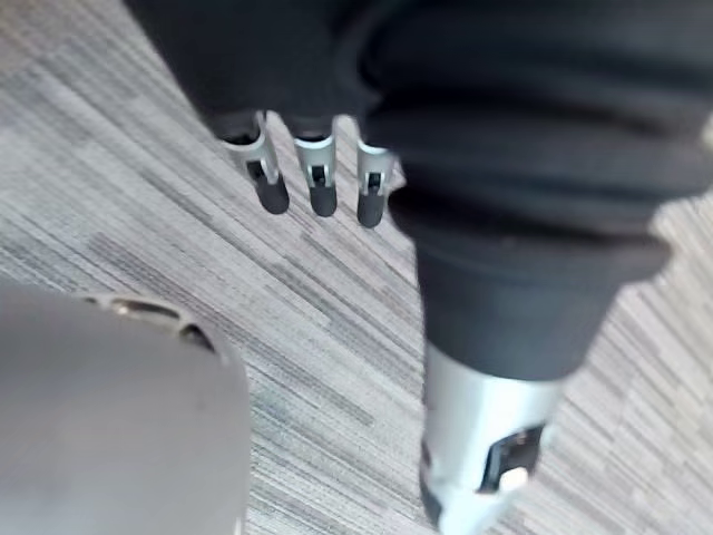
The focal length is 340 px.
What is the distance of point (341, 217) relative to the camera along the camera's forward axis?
0.425m

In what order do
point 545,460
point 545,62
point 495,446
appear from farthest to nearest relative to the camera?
point 545,460 → point 495,446 → point 545,62

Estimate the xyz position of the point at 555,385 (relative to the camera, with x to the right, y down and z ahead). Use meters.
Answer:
(0.067, 0.038, 0.119)

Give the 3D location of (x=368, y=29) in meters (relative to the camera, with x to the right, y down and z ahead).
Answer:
(0.000, -0.047, 0.065)

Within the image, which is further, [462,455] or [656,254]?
[462,455]

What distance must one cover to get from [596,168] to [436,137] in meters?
0.040

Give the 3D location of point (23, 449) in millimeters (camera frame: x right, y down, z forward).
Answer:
(-81, 41, 78)

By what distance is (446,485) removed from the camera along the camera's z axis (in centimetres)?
14.4

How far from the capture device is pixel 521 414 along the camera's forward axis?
121 millimetres

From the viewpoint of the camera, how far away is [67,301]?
11.2 centimetres

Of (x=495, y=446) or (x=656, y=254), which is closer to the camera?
(x=656, y=254)

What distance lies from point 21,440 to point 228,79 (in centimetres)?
10.2

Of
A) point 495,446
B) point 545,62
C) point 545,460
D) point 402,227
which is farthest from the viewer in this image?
point 545,460

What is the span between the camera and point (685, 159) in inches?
3.02

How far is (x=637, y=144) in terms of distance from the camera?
0.075 meters

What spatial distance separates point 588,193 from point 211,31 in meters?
0.096

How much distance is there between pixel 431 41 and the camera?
61 millimetres

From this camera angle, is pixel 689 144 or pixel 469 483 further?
pixel 469 483

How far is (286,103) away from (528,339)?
100mm

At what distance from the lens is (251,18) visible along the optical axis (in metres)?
0.071

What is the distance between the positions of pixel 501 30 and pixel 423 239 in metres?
0.043

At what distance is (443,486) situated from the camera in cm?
14.5

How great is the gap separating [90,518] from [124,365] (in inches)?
1.59
